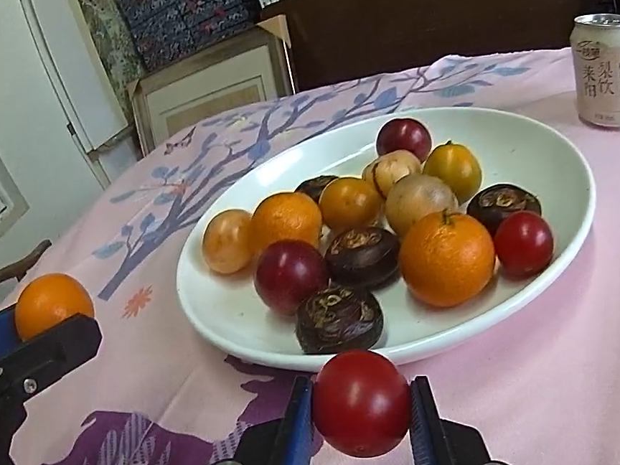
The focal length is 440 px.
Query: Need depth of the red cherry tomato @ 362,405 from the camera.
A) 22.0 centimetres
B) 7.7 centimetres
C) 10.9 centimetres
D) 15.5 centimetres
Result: C
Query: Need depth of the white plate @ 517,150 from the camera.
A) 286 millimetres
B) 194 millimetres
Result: A
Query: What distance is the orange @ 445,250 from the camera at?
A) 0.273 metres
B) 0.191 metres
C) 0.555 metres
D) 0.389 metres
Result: B
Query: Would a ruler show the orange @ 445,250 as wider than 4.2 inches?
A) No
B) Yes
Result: A
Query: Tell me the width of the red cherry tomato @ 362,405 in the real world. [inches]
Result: 1.0 inches
